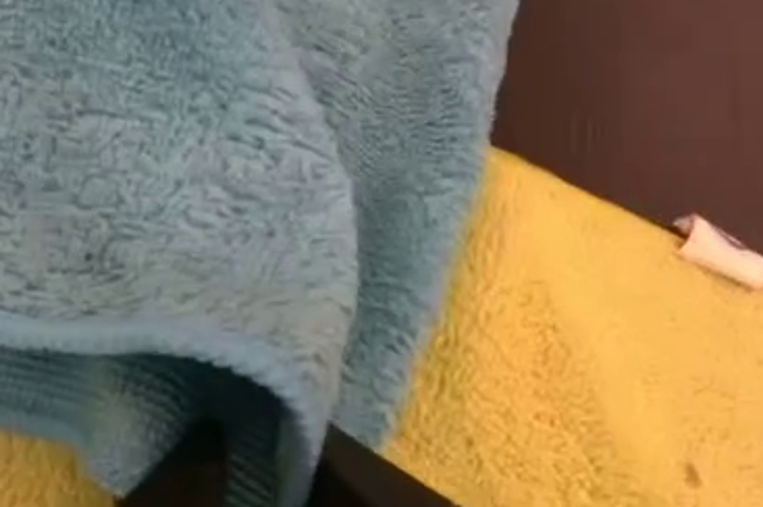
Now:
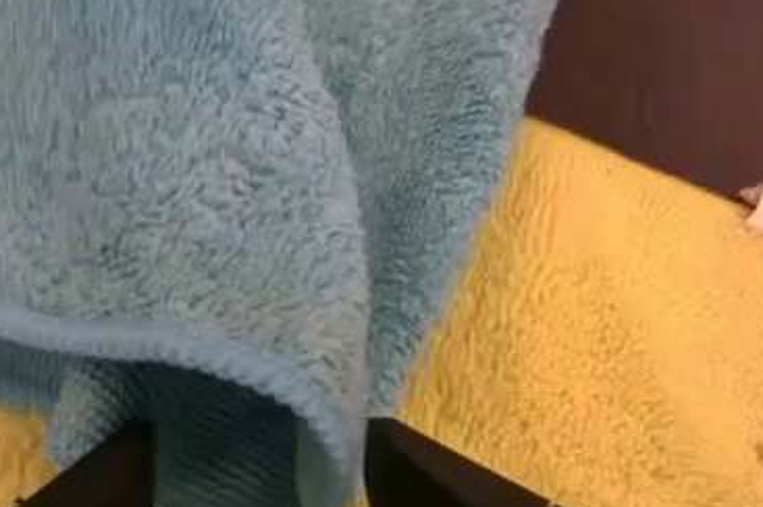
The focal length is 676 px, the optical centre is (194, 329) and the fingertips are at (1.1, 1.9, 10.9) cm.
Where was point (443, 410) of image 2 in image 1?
[391, 426]
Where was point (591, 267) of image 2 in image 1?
[535, 288]
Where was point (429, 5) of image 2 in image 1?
[398, 12]
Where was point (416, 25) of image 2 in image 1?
[388, 33]
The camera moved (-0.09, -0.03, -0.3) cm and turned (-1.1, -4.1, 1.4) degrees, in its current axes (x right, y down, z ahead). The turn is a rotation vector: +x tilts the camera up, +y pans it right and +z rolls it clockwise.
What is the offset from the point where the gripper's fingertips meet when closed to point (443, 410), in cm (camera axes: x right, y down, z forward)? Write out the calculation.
Match in image 1: (391, 426)
Lens distortion: small
Without the rotation = (391, 426) rotated by (1.1, 4.1, -1.4) degrees = (446, 409)
Parallax in x = 446 − 443 = 3 px, too small to triangulate
Depth by eye ≈ 13.8 cm
Right of the camera = (x − centre x) × depth ÷ focal length = (443 − 194) × 13.8 ÷ 676 = 5.1 cm
Down from the camera = (y − centre y) × depth ÷ focal length = (410 − 329) × 13.8 ÷ 676 = 1.7 cm
Offset = (right, down, depth) − fingertips = (5.1, 1.7, 13.8) − (1.1, 1.9, 10.9) = (4.0, -0.2, 2.9) cm
Between the fingers? no
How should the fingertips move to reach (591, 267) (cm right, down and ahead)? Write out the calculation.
Match in image 1: (535, 288)
Lens distortion: small
Without the rotation = (535, 288) rotated by (1.1, 4.1, -1.4) degrees = (597, 264)
Parallax in x = 597 − 591 = 6 px, too small to triangulate
Depth by eye ≈ 15.1 cm
Right of the camera = (x − centre x) × depth ÷ focal length = (591 − 194) × 15.1 ÷ 676 = 8.9 cm
Down from the camera = (y − centre y) × depth ÷ focal length = (267 − 329) × 15.1 ÷ 676 = -1.4 cm
Offset = (right, down, depth) − fingertips = (8.9, -1.4, 15.1) − (1.1, 1.9, 10.9) = (7.8, -3.3, 4.2) cm
Between the fingers? no
